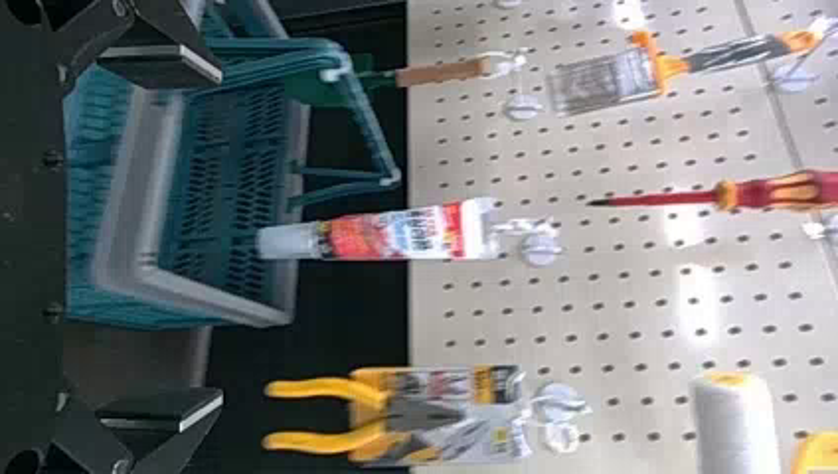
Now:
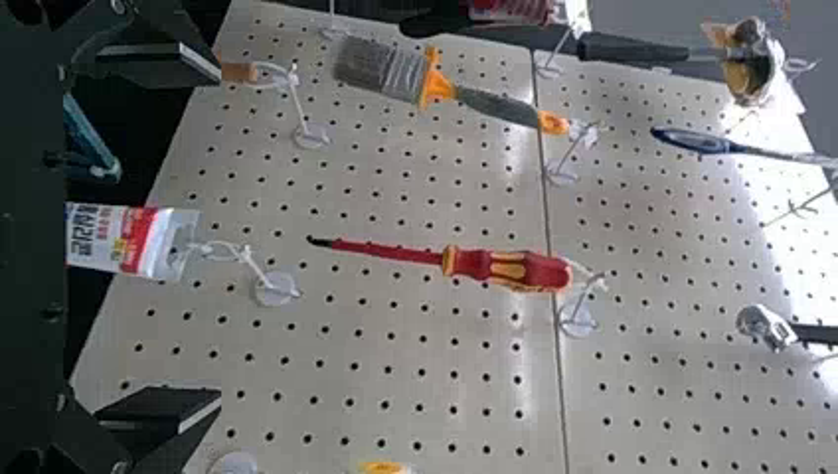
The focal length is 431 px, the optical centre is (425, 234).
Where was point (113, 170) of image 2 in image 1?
[397, 178]
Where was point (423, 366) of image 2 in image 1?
[692, 296]
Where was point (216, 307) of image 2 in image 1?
[496, 273]
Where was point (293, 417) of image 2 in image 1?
[589, 353]
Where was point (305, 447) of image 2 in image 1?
[606, 375]
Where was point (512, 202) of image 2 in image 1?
[740, 122]
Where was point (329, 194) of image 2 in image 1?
[555, 157]
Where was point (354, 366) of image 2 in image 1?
[629, 304]
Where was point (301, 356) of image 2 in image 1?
[582, 302]
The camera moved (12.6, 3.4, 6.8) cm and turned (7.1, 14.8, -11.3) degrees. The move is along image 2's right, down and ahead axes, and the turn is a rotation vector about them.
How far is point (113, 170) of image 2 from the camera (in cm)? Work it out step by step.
Match in image 1: (397, 178)
Lens distortion: small
Corrected for the turn = (397, 178) rotated by (-7.1, -14.8, 11.3) degrees = (289, 214)
Parallax in x = 289 - 113 = 176 px
Pixels from centre = 289 - 425 = -136 px
Depth = (focal length * move right - pixels from centre * move ahead) / parallax = (431 * 12.6 - (-136) * 6.8) / 176 = (5430.6 - (-924.8)) / 176 = 6355.4 / 176 = 36.1 cm
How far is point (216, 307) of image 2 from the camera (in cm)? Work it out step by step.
Match in image 1: (496, 273)
Lens distortion: small
Corrected for the turn = (496, 273) rotated by (-7.1, -14.8, 11.3) degrees = (370, 330)
Parallax in x = 370 - 216 = 154 px
Pixels from centre = 370 - 425 = -55 px
Depth = (focal length * move right - pixels from centre * move ahead) / parallax = (431 * 12.6 - (-55) * 6.8) / 154 = (5430.6 - (-374)) / 154 = 5804.6 / 154 = 37.7 cm
